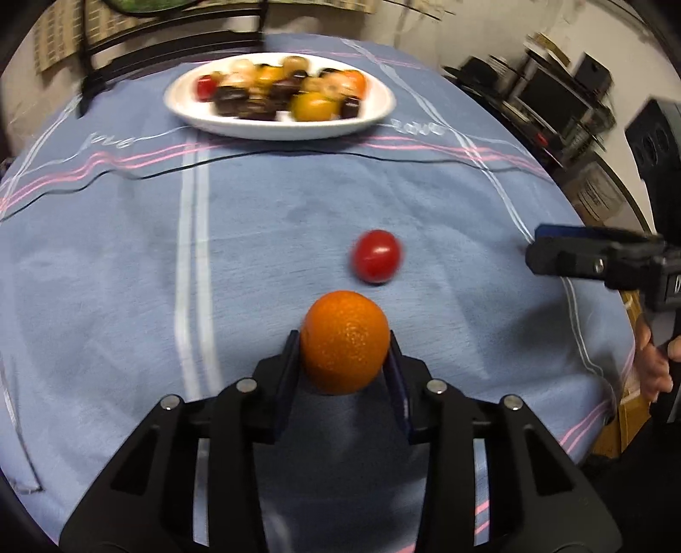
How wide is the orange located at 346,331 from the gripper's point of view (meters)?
0.035
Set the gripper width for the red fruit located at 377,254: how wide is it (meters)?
0.028
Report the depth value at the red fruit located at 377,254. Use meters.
0.142
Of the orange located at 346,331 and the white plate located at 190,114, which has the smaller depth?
orange
